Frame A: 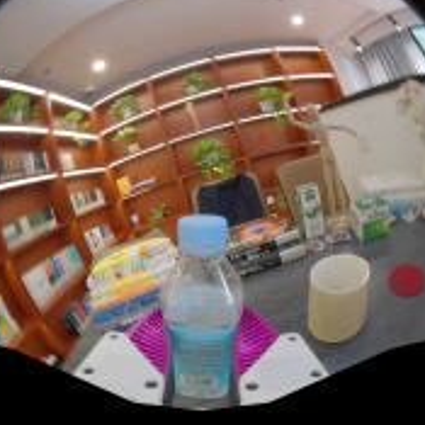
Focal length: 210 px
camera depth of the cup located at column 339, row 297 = 0.18 m
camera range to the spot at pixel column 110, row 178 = 2.39 m
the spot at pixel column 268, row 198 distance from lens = 2.44 m
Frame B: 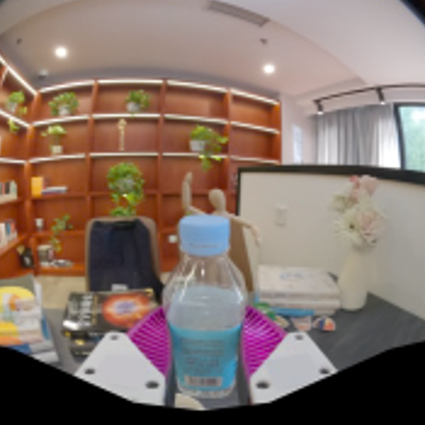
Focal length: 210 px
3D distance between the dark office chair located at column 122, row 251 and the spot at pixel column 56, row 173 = 1.80 m
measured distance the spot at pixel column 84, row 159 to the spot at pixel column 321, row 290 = 2.45 m
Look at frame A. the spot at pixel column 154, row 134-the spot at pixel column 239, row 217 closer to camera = the spot at pixel column 239, row 217
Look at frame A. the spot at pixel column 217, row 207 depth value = 1.06 m
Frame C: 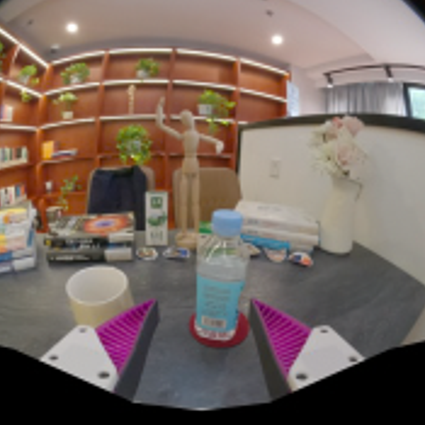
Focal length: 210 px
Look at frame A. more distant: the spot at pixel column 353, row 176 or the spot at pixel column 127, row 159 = the spot at pixel column 127, row 159
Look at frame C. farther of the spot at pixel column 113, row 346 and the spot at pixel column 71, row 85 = the spot at pixel column 71, row 85
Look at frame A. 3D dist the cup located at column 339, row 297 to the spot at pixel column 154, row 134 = 2.56 m
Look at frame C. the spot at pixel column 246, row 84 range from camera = 2.38 m
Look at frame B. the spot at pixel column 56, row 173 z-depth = 1.92 m
